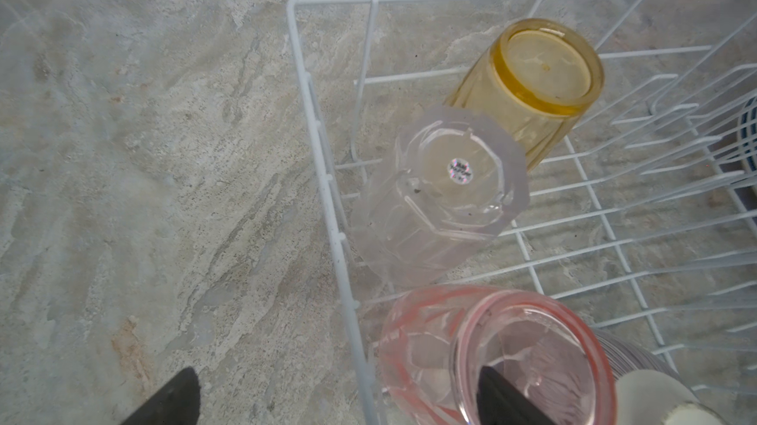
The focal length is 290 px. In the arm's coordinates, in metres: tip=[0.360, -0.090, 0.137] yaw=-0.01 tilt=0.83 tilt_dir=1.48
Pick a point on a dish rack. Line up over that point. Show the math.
Dish rack: at (647, 184)
Going straight down, the gripper lands at: (319, 356)
Offset right in the image: about 0.322 m
Offset up in the image: about 0.140 m
Image right, in the arm's axes = (cos(yaw), sin(yaw)) = (cos(-0.01), sin(-0.01)) = (1.000, -0.010)
Image up, in the arm's axes = (-sin(yaw), cos(yaw)) = (0.010, 1.000)
Move = offset right * image right + offset up * image up = 0.322 * (1.000, -0.010) + 0.140 * (0.010, 1.000) = (0.323, 0.137) m
Goal = tip + move = (0.360, -0.090) + (0.323, 0.137) = (0.683, 0.047) m
Distance to move = sqrt(0.323^2 + 0.137^2) = 0.351 m
Already lined up (within 0.02 m)? 0.351 >= 0.02, so no
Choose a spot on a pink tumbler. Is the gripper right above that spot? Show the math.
Pink tumbler: at (540, 361)
Going straight down, the gripper lands at: (319, 356)
Offset right in the image: about 0.085 m
Offset up in the image: about 0.004 m
Image right, in the arm's axes = (cos(yaw), sin(yaw)) = (cos(-0.01), sin(-0.01)) = (1.000, -0.010)
Image up, in the arm's axes = (-sin(yaw), cos(yaw)) = (0.010, 1.000)
Move = offset right * image right + offset up * image up = 0.085 * (1.000, -0.010) + 0.004 * (0.010, 1.000) = (0.085, 0.003) m
Goal = tip + move = (0.360, -0.090) + (0.085, 0.003) = (0.445, -0.087) m
Distance to move = sqrt(0.085^2 + 0.003^2) = 0.085 m
Lined up (within 0.02 m)? 0.085 >= 0.02, so no
